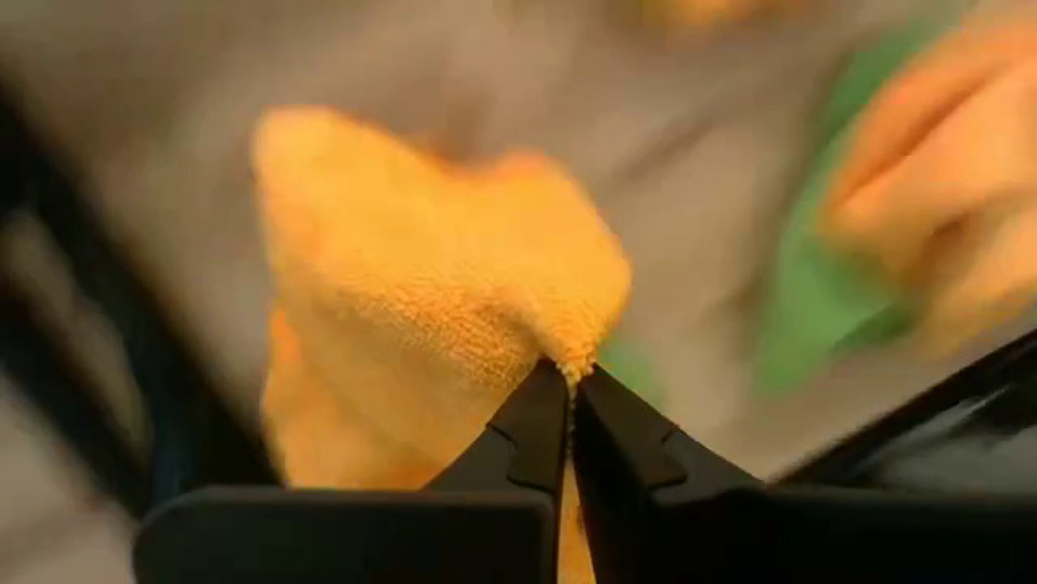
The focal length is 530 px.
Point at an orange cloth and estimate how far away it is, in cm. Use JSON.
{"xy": [930, 211], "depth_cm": 23.2}
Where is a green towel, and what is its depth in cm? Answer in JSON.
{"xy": [833, 313], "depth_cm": 29.3}
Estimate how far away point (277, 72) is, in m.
0.254
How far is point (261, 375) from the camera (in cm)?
27.9
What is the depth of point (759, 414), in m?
0.339
